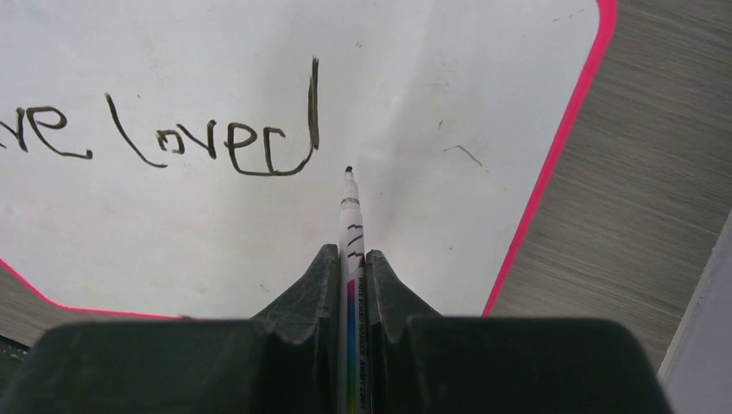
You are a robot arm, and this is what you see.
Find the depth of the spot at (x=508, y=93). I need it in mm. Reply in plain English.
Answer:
Along the camera's viewing axis, the spot at (x=508, y=93) is 179 millimeters out.
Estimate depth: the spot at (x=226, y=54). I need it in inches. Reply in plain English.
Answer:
The depth of the spot at (x=226, y=54) is 6.8 inches.
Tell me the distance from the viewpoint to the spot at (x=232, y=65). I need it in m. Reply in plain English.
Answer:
Along the camera's viewing axis, the spot at (x=232, y=65) is 0.177 meters out.
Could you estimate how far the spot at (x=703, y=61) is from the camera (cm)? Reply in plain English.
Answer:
The distance between the lens and the spot at (x=703, y=61) is 35.6 centimeters.
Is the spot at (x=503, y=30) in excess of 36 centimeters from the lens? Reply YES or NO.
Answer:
NO
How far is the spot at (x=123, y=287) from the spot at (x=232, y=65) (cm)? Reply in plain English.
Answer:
The actual distance between the spot at (x=123, y=287) and the spot at (x=232, y=65) is close to 26.7 centimeters.
